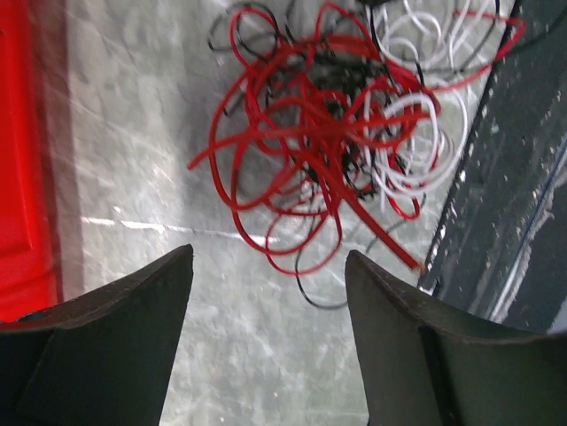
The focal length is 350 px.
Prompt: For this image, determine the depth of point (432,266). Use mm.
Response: 233

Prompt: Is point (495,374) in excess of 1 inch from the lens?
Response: yes

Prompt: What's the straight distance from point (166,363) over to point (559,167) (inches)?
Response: 9.8

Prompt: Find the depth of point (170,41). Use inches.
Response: 6.5

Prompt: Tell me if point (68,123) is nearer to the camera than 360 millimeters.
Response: yes

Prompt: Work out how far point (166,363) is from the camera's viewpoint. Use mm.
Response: 117

